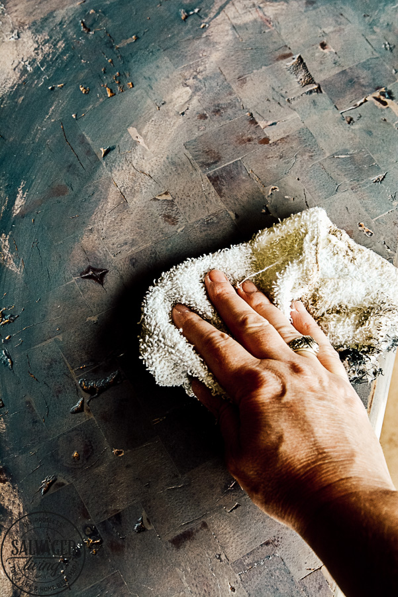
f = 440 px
Operator: How far does the camera sit from the folded washcloth?
Robot: Looks like 30.6 centimetres.
Operator: Tell which is farther away: the spot at pixel (290, 373) or the spot at pixel (55, 392).
Robot: The spot at pixel (55, 392) is further away.
Operator: How far from the camera would you say the spot at pixel (30, 425) is?
Robot: Around 33.6 centimetres.
Operator: Check: the spot at pixel (12, 452) nearer than 20 centimetres to camera? Reply YES or NO.
Robot: NO
